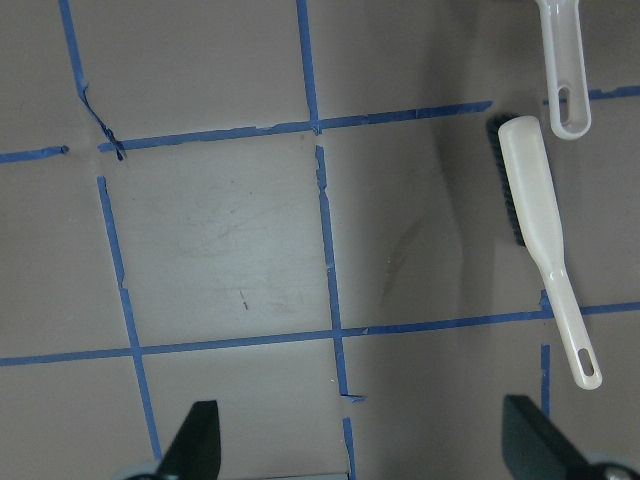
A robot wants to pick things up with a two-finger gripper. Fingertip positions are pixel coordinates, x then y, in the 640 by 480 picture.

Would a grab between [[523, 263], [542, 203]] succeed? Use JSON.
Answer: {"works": false, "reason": "finger_hits_object"}

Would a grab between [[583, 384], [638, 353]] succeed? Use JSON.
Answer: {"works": false, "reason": "slips"}

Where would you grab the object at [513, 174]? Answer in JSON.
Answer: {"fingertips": [[512, 258], [567, 229]]}

